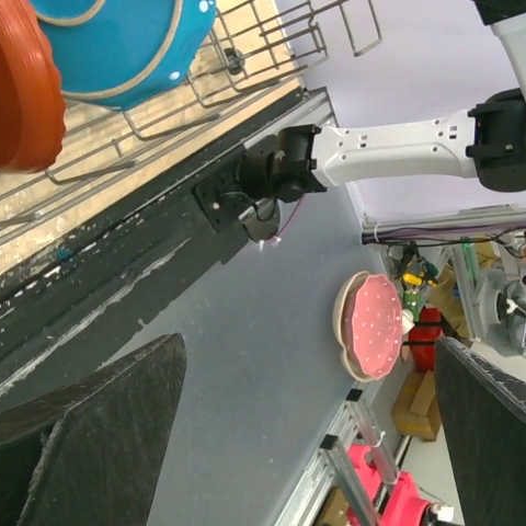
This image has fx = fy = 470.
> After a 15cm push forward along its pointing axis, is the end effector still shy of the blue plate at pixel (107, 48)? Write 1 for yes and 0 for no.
1
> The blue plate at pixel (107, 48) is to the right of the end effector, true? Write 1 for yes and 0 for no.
0
